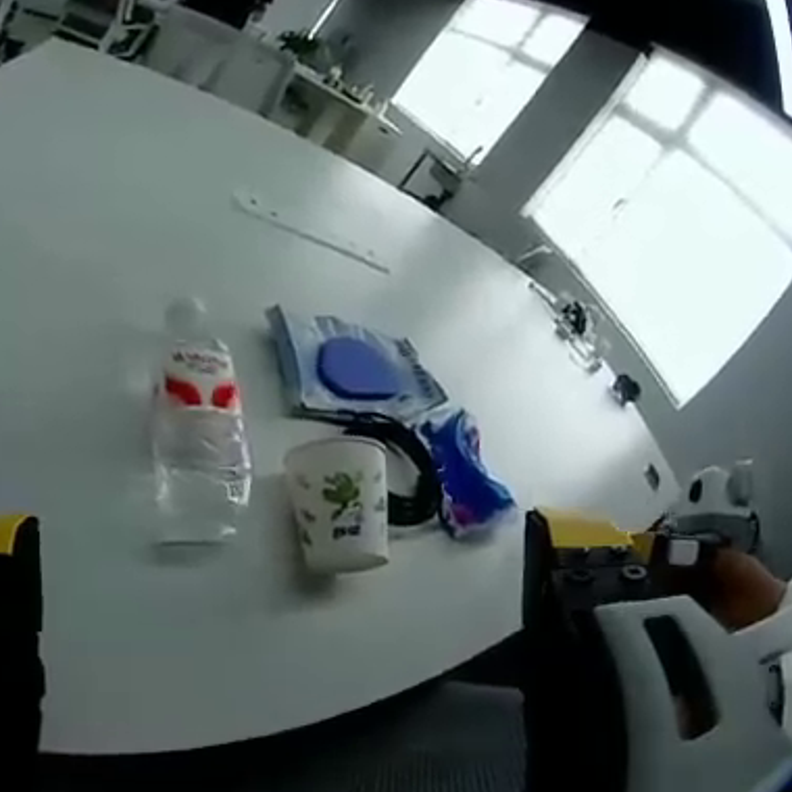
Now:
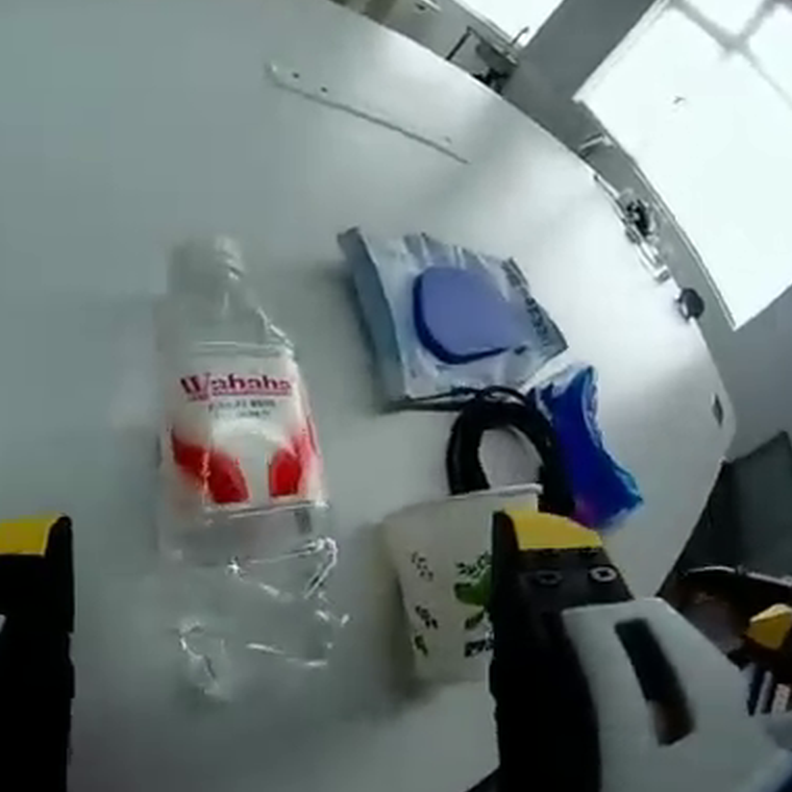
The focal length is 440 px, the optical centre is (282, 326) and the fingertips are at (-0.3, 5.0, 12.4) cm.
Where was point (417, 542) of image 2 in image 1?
[301, 469]
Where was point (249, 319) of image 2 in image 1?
[210, 336]
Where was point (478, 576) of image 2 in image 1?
[336, 484]
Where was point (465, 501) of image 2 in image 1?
[332, 443]
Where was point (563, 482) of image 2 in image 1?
[438, 485]
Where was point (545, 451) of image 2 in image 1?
[422, 464]
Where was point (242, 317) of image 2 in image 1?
[207, 334]
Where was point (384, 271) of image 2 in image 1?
[296, 335]
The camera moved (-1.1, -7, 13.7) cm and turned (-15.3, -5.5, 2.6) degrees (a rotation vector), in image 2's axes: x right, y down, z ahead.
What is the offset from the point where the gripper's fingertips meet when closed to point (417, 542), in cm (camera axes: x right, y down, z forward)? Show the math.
Same point in image 1: (301, 469)
Lens distortion: too large to triangulate
Depth ≈ 15.4 cm
Right of the camera ≈ 5.4 cm
Down from the camera ≈ 8.6 cm
From the fingertips = (right, down, depth) − fingertips = (5.4, 8.6, 15.4) − (-0.3, 5.0, 12.4) = (5.7, 3.6, 3.0) cm
Between the fingers? no
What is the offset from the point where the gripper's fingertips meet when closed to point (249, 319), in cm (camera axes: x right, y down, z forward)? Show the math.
Same point in image 1: (210, 336)
Lens distortion: small
Corrected for the turn = (210, 336) rotated by (15.3, 5.5, -2.6) degrees = (249, 219)
Parallax in y = 219 − 319 = -100 px
Pixels from centre = 219 − 326 = -107 px
Depth = (focal length × move down − pixels from centre × move ahead) / parallax = (440 × (-7) − (-107) × 13.7) / (-100) = (-3080 − (-1465.9)) / (-100) = -1614.1 / (-100) = 16.1 cm
Right of the camera = (x − centre x) × depth / focal length = (249 − 282) × 16.1 / 440 = -1.2 cm
Down from the camera = (y − centre y) × depth / focal length = (319 − 326) × 16.1 / 440 = -0.3 cm
From the fingertips = (right, down, depth) − fingertips = (-1.2, -0.3, 16.1) − (-0.3, 5.0, 12.4) = (-0.9, -5.3, 3.7) cm
Between the fingers? no
